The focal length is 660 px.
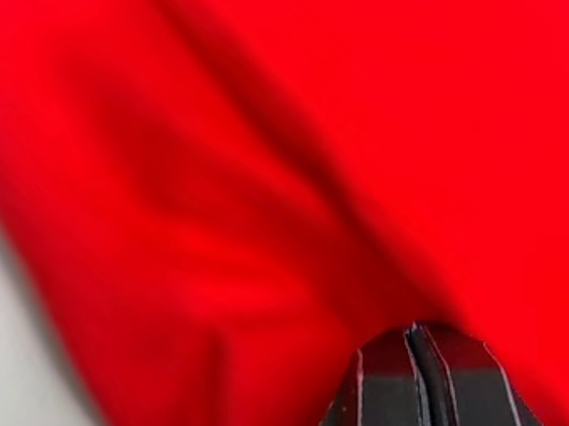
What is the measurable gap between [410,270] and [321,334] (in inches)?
0.64

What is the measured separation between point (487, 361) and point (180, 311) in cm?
4.4

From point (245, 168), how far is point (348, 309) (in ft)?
0.089

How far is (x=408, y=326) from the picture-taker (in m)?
0.090

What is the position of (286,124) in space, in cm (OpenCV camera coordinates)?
(0.1, -1.4, 10.8)

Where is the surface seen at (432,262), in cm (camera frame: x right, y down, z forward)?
(2.2, 0.7, 9.6)

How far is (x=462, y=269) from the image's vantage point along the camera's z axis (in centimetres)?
9.7

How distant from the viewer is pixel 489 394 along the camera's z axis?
0.225ft

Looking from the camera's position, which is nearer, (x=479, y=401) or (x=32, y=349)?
(x=479, y=401)

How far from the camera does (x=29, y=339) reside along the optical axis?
105 millimetres

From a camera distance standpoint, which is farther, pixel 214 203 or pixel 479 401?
pixel 214 203

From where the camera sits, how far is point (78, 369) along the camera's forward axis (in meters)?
0.097

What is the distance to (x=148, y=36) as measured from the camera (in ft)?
0.391

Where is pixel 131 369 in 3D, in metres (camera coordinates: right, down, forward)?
(-0.021, 0.022, 0.093)

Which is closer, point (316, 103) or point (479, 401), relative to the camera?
point (479, 401)

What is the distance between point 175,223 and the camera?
0.104m

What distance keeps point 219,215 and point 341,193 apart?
0.063 ft

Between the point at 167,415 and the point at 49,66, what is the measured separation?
62mm

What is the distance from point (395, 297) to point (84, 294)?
0.045 metres

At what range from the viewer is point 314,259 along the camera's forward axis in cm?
10.0

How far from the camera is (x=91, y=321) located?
9.7cm
